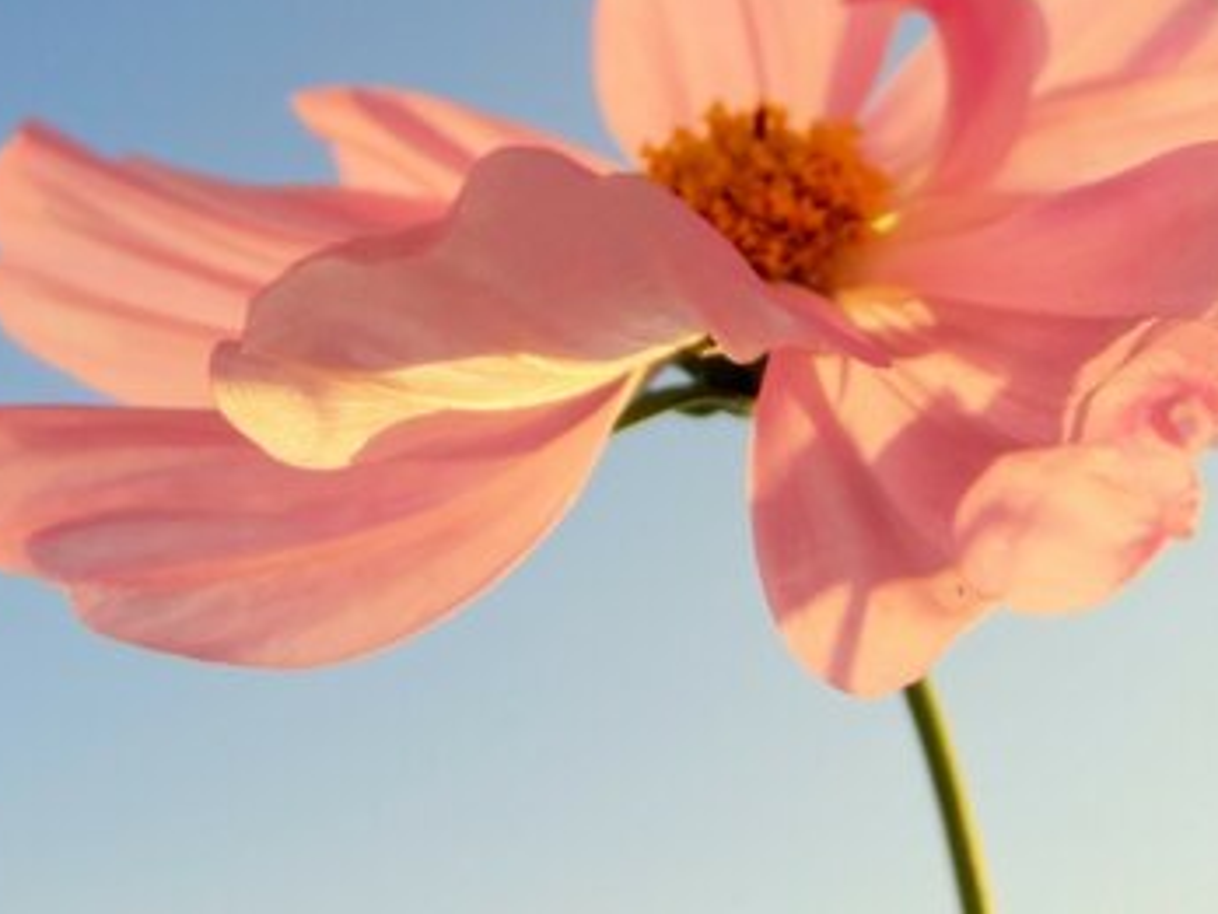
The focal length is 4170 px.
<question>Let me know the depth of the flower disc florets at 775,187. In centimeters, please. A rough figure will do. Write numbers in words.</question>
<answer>twenty centimetres</answer>
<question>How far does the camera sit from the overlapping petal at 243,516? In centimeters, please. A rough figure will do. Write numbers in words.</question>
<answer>eighteen centimetres</answer>
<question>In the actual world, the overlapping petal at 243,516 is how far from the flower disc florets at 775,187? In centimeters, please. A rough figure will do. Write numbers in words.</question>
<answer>four centimetres</answer>
